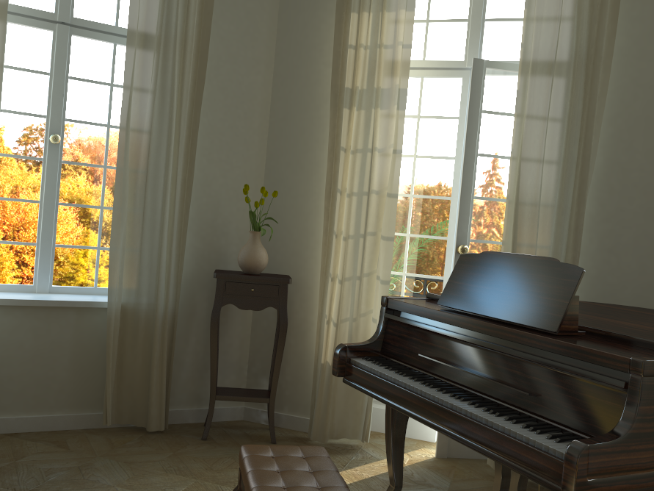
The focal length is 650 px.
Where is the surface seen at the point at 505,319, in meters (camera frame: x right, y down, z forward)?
(0.72, 0.30, 2.63)

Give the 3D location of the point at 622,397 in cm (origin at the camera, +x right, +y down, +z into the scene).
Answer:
(94, 48, 208)

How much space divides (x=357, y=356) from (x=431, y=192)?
1.90 metres

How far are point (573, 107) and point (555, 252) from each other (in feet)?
2.93

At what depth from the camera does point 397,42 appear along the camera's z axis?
438 centimetres

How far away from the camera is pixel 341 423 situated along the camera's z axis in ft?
14.8

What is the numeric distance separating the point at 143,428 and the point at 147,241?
1291mm

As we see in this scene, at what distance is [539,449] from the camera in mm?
2096

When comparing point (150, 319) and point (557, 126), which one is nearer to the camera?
point (557, 126)

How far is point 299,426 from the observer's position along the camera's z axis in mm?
4708

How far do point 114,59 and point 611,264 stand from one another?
11.8ft

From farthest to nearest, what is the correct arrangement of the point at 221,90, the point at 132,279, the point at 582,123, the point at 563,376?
the point at 221,90 → the point at 132,279 → the point at 582,123 → the point at 563,376

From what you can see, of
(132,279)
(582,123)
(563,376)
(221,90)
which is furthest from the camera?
(221,90)

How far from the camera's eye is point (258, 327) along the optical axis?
4826 millimetres

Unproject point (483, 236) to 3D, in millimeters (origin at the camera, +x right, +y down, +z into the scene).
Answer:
(1059, -62, 4430)

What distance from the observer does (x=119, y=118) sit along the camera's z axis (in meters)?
4.62

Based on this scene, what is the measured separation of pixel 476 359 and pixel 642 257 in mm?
1952

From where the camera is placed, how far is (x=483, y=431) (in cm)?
231

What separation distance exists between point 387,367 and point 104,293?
247cm

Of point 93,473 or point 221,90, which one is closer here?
point 93,473

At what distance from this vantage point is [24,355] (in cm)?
414

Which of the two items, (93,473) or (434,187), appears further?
(434,187)

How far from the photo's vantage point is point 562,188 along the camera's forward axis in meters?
4.05
